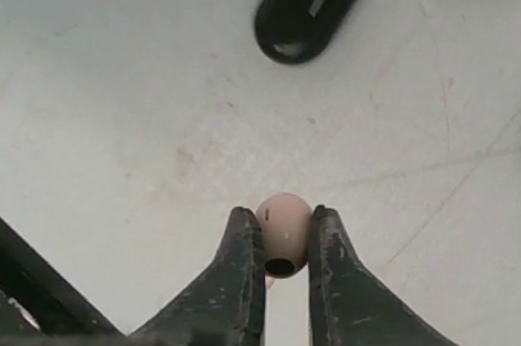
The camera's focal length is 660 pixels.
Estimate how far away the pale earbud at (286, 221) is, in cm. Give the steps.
True span ≈ 1.7 cm
Opposite edges: (281, 193), (295, 272)
Apparent span = √((295 - 281)² + (272 - 193)²) = 80 px
Depth = focal length · true span / apparent span = 660 · 1.7 / 80 = 14.0 cm
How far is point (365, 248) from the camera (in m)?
0.332
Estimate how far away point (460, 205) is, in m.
0.317
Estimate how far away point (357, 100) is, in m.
0.323
